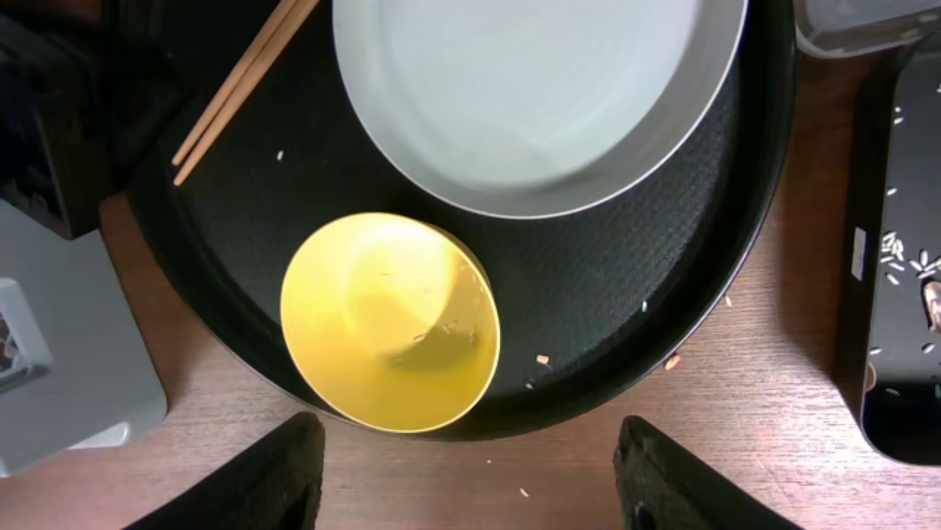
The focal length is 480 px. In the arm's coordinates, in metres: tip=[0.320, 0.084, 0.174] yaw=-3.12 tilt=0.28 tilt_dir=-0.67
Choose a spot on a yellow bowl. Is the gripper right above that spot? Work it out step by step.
Yellow bowl: pixel (390, 323)
Spot straight below the gripper: (539, 247)
Offset right in the image: about -0.088 m
Offset up in the image: about -0.050 m
Image right, in the arm's axes = (cos(yaw), sin(yaw)) = (cos(-3.12), sin(-3.12)) = (-1.000, -0.022)
Image up, in the arm's axes = (-sin(yaw), cos(yaw)) = (0.022, -1.000)
Move = offset right * image right + offset up * image up = -0.088 * (-1.000, -0.022) + (-0.050) * (0.022, -1.000) = (0.087, 0.052) m
Goal = tip + move = (0.320, 0.084) + (0.087, 0.052) = (0.407, 0.136) m
Distance to move = sqrt(0.087^2 + 0.052^2) = 0.101 m
Lined up (within 0.02 m)? 0.101 >= 0.02, so no
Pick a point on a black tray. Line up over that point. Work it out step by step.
Black tray: pixel (655, 248)
Spot straight below the gripper: (539, 247)
Offset right in the image: about 0.060 m
Offset up in the image: about 0.003 m
Image right, in the arm's axes = (cos(yaw), sin(yaw)) = (cos(-3.12), sin(-3.12)) = (-1.000, -0.022)
Image up, in the arm's axes = (-sin(yaw), cos(yaw)) = (0.022, -1.000)
Move = offset right * image right + offset up * image up = 0.060 * (-1.000, -0.022) + 0.003 * (0.022, -1.000) = (-0.060, -0.004) m
Goal = tip + move = (0.320, 0.084) + (-0.060, -0.004) = (0.260, 0.080) m
Distance to move = sqrt((-0.060)^2 + (-0.004)^2) = 0.060 m
Lined up before the move (within 0.02 m)? 0.060 >= 0.02, so no
